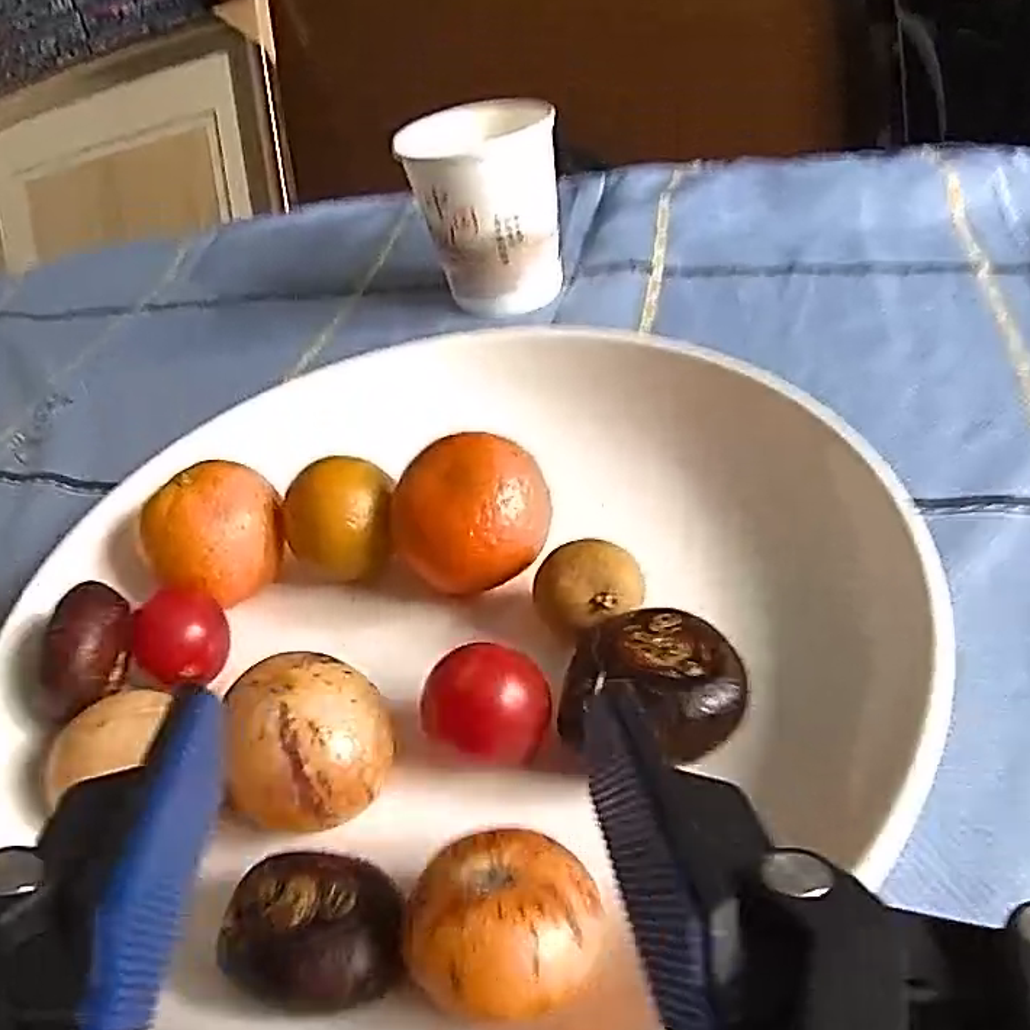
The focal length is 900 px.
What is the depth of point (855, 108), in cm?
100.0
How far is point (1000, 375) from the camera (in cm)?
28.7
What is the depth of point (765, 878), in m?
0.074
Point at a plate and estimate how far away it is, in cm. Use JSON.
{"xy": [762, 518], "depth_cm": 24.4}
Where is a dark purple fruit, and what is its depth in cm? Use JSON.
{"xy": [311, 937], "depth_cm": 16.0}
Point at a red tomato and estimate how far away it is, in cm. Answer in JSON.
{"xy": [479, 702], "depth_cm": 19.9}
